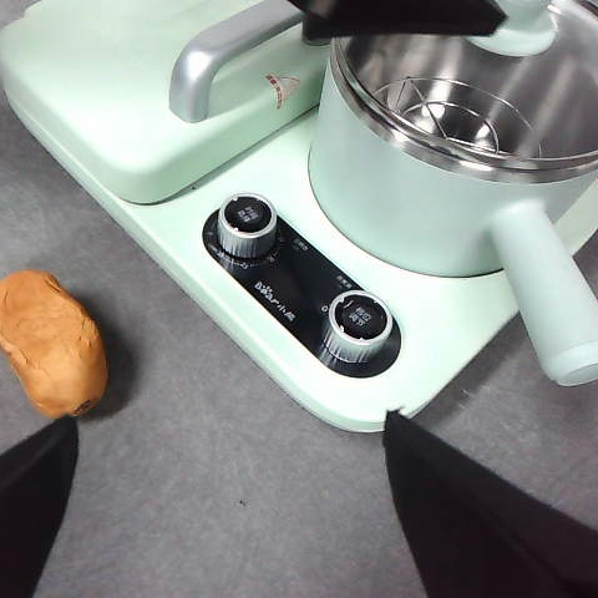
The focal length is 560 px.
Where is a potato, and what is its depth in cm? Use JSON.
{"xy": [47, 335], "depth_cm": 30.5}
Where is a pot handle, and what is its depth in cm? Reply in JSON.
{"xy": [571, 330], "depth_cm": 23.5}
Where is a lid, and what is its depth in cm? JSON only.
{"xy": [465, 80], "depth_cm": 33.5}
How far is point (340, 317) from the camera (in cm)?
28.8
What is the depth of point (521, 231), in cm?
26.5
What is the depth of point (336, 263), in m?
0.327
